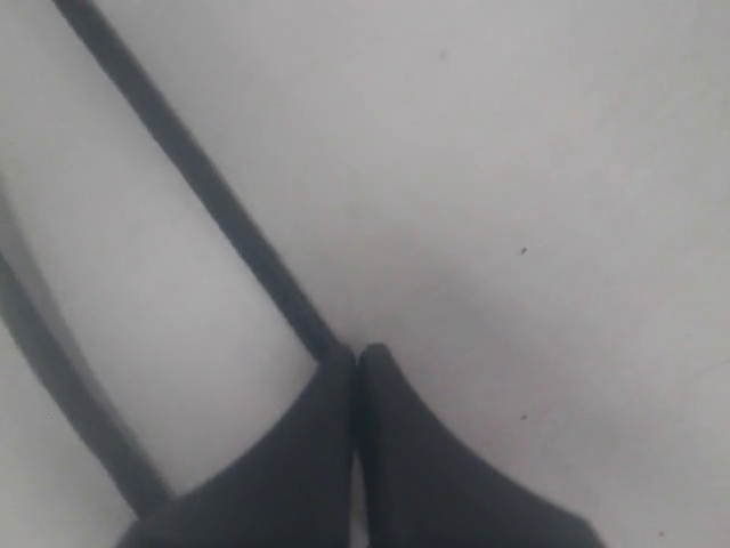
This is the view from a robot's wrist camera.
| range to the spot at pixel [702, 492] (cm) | 13 |
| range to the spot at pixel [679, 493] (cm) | 13 |
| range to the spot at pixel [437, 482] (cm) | 7 |
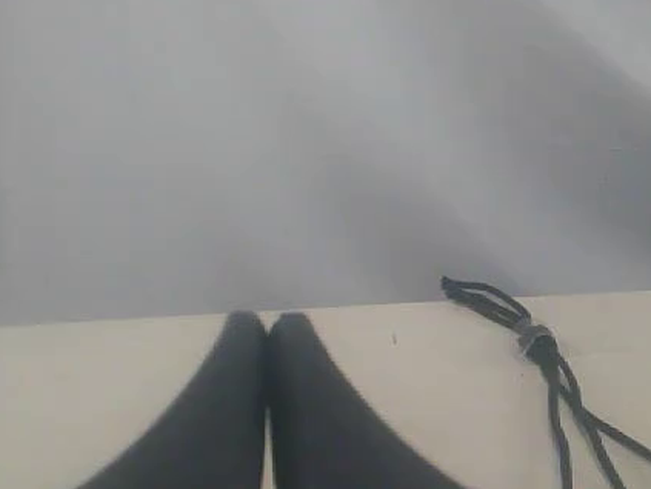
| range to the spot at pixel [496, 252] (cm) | 88 |
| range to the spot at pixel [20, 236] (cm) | 88 |
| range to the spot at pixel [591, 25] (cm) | 82 |
